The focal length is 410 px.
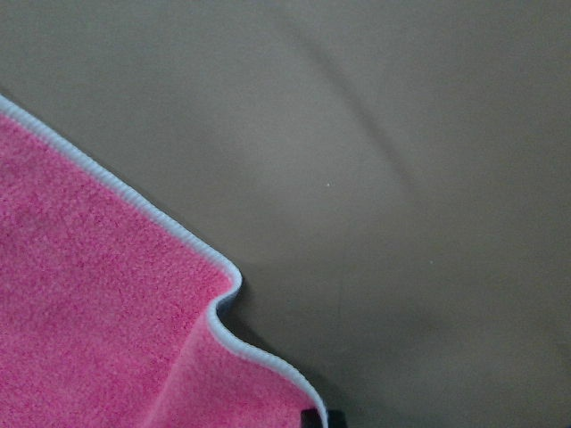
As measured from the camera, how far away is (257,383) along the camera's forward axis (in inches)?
7.04

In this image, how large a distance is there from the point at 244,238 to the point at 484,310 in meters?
0.131

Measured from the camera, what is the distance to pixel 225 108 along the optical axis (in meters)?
0.180

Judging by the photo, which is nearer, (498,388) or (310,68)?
(310,68)

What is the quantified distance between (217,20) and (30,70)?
0.262 ft

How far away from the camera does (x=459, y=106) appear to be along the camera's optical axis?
187 mm

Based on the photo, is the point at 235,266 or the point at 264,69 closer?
the point at 264,69

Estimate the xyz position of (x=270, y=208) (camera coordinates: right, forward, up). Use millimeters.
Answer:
(-7, 193, 2)

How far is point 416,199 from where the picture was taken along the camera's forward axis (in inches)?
7.78

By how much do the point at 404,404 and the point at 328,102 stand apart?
166 millimetres

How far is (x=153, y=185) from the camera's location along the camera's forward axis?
18.6cm

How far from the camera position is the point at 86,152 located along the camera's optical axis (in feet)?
0.592

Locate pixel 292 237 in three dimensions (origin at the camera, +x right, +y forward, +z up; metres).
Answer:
(0.003, 0.198, -0.012)

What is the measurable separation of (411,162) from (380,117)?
2.6cm

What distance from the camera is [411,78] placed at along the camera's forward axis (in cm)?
18.2

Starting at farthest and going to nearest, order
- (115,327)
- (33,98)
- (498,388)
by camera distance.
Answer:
(498,388)
(115,327)
(33,98)

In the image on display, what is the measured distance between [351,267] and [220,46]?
11.8 centimetres

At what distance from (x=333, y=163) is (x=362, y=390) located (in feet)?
0.409

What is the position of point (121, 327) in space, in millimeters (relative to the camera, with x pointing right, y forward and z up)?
(-81, 203, -57)

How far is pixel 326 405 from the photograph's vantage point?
221mm

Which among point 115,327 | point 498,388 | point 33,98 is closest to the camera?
point 33,98

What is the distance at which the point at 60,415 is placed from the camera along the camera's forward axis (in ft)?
0.698

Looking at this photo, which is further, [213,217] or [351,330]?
[351,330]
